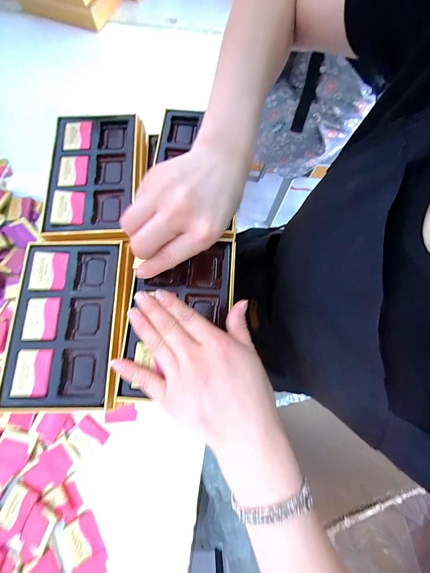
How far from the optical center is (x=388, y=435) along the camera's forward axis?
152mm

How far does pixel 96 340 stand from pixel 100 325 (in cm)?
1.4

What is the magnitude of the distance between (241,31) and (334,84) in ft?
1.711

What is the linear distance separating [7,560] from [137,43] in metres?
0.861

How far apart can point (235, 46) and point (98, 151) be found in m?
0.178

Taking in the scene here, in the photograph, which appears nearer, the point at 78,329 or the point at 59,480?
the point at 78,329

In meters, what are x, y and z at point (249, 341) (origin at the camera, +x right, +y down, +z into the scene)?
(0.030, 0.049, 0.205)

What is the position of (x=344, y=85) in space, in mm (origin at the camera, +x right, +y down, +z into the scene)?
(309, -482, 557)

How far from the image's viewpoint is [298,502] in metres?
0.154

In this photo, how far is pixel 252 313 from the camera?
39.9 cm

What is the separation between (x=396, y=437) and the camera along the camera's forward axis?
5.82 inches

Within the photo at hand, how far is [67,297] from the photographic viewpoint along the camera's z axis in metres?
0.231

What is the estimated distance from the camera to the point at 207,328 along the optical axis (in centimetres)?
19.7

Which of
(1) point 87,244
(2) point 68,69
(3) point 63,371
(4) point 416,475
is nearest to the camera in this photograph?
(4) point 416,475

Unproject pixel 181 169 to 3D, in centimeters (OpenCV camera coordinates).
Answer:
(-2.5, -8.6, 17.1)

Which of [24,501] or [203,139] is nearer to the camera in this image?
[203,139]

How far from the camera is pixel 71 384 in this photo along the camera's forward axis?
214 mm

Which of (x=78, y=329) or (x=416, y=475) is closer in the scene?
(x=416, y=475)

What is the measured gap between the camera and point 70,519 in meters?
0.257

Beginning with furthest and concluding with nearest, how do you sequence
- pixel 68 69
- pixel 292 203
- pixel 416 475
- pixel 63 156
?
pixel 292 203 → pixel 68 69 → pixel 63 156 → pixel 416 475

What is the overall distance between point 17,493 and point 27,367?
0.169 m

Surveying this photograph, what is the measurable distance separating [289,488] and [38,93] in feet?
2.880

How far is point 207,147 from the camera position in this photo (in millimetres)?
187
